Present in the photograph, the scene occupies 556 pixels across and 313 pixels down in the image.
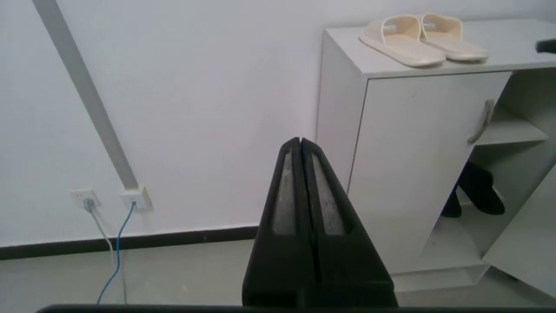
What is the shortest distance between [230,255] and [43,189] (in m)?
0.69

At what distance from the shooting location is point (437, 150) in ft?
2.04

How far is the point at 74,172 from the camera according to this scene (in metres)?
0.91

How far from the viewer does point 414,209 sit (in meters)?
0.75

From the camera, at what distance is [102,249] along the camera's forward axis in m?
1.12

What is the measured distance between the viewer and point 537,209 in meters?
0.77

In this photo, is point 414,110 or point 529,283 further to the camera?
point 529,283

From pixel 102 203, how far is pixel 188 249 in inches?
14.40

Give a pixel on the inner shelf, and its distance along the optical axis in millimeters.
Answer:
(512, 130), 749 millimeters

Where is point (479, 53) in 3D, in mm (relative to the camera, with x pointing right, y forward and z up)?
(373, 506, 195)

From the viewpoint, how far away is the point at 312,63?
0.79m

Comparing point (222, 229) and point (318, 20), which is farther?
point (222, 229)

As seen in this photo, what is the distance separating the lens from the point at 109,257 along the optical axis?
111.5cm

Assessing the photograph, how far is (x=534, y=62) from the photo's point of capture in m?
0.54

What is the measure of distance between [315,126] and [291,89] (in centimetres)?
15.2

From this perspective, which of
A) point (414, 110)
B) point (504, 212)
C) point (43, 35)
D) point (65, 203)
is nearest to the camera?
point (414, 110)

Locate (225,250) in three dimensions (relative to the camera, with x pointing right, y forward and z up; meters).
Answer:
(-0.199, 1.145, -0.364)

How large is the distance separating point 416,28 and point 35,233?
54.73 inches
